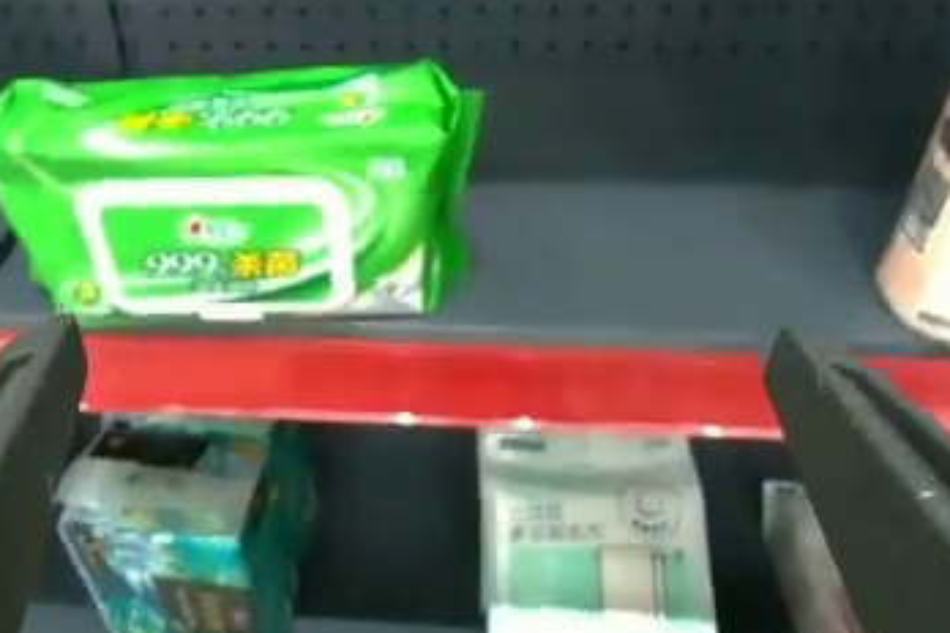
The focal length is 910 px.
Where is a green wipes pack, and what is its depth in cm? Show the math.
Pixel: (219, 197)
Opposite edges: (1, 207), (465, 185)
Apparent size = √((465 − 1)² + (207 − 185)²) = 465 px
Real size ≈ 19.6 cm
Distance = focal length × real size / apparent size = 910 × 19.6 / 465 = 38.4 cm
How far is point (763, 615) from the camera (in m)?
0.74
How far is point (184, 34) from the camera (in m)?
0.61
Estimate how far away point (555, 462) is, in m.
0.74
